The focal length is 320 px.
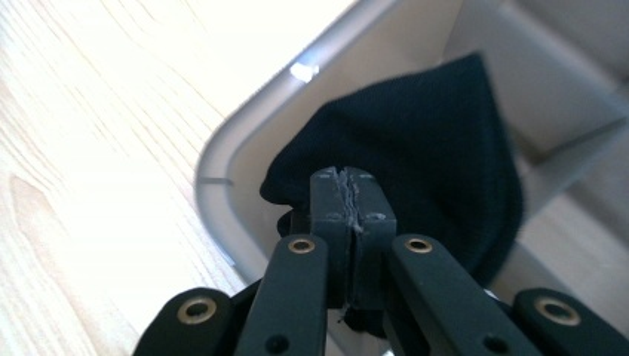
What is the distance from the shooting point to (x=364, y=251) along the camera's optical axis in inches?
3.01

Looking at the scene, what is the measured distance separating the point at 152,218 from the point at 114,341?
0.066 metres

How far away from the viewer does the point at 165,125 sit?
18.6cm

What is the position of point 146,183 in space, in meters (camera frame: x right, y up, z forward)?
(-0.095, -0.003, 0.181)

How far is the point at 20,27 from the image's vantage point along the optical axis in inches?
8.39

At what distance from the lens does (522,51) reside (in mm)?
124

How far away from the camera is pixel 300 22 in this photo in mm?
187

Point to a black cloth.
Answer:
[436,156]

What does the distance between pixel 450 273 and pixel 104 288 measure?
0.184 meters

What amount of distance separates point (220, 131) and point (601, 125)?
0.450 ft

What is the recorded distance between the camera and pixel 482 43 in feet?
0.451

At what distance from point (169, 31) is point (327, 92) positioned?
0.154 metres

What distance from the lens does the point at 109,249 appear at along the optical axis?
0.177m

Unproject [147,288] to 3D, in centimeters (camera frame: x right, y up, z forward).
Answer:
(-8.8, -5.9, 17.0)

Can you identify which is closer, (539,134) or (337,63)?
(337,63)

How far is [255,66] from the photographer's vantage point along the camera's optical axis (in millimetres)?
186

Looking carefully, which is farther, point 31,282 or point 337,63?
point 31,282

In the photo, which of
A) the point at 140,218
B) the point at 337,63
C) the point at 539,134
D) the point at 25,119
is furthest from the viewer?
the point at 25,119
